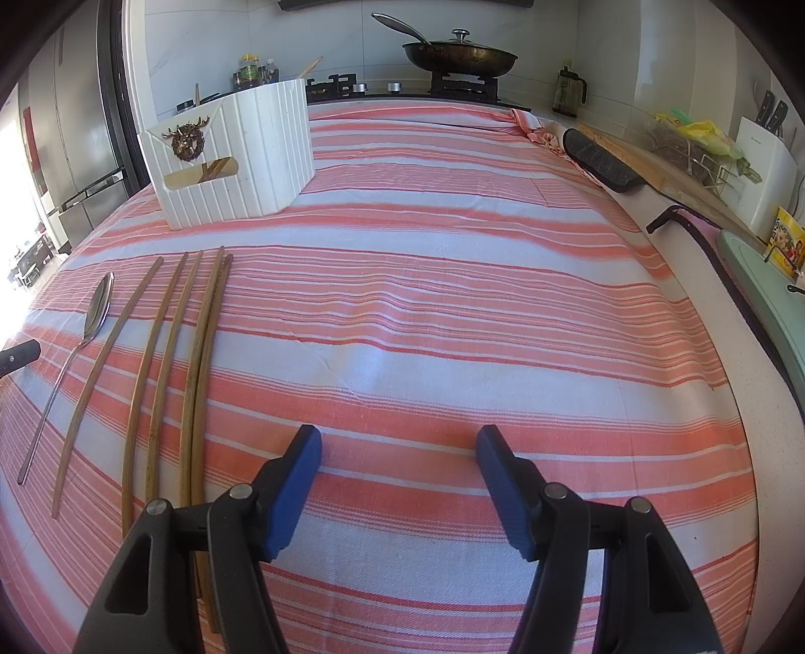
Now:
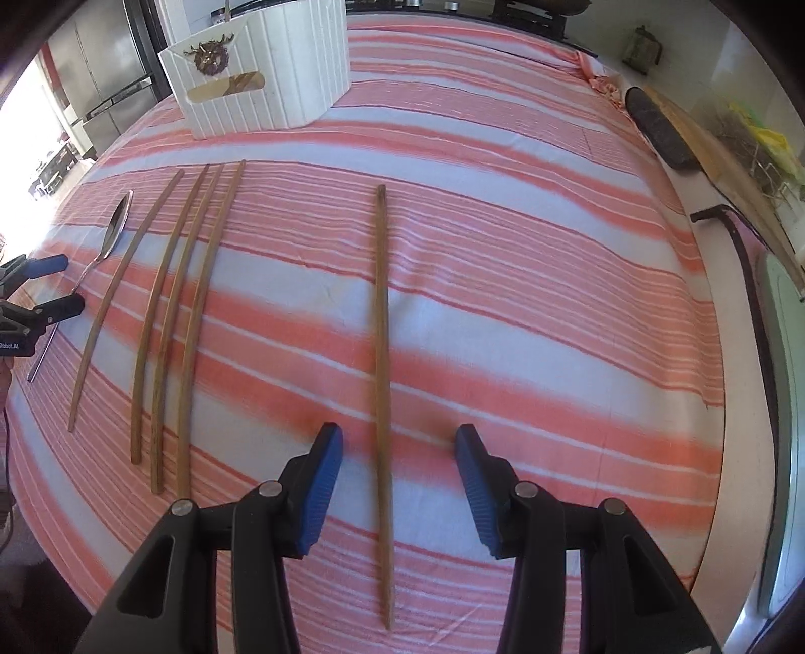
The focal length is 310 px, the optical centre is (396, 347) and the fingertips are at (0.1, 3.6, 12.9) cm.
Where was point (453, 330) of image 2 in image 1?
[460, 381]
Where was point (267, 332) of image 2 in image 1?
[269, 408]
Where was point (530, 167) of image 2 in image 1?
[495, 223]
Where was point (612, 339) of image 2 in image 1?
[611, 356]
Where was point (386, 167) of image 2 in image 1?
[362, 242]
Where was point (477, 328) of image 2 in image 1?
[483, 375]
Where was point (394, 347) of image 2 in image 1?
[403, 407]
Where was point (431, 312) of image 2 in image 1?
[434, 368]
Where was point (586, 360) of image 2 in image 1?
[594, 381]
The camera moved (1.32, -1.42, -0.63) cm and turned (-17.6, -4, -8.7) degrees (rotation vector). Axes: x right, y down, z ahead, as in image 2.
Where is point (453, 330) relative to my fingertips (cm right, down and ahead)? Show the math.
In image 1: (460, 381)
Lens distortion: small
Corrected for the turn = (460, 381) rotated by (17.6, 4, 8.7) degrees = (485, 296)
Shift in y = 296 - 330 = -34 px
Pixels from centre = 296 - 347 = -51 px
Depth = (focal length * move down - pixels from centre * move ahead) / shift = (310 * (-1.42) - (-51) * (-0.63)) / (-34) = (-440.2 - 32.13) / (-34) = -472.33 / (-34) = 13.9 cm
Right of the camera = (x - centre x) * depth / focal length = (453 - 396) * 13.9 / 310 = 2.6 cm
Down from the camera = (y - centre y) * depth / focal length = (330 - 347) * 13.9 / 310 = -0.8 cm
From the fingertips = (right, down, depth) - fingertips = (2.6, -0.8, 13.9) - (0.1, 3.6, 12.9) = (2.5, -4.4, 1.0) cm
Would the fingertips close on that exact spot? no
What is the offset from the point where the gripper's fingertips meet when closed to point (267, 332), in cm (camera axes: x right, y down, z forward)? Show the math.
In image 1: (269, 408)
Lens distortion: too large to triangulate
Depth by eye: about 14.1 cm
Right of the camera: about -6.3 cm
Down from the camera: about -0.8 cm
From the fingertips = (right, down, depth) - fingertips = (-6.3, -0.8, 14.1) - (0.1, 3.6, 12.9) = (-6.4, -4.4, 1.2) cm
Would the fingertips close on that exact spot? no
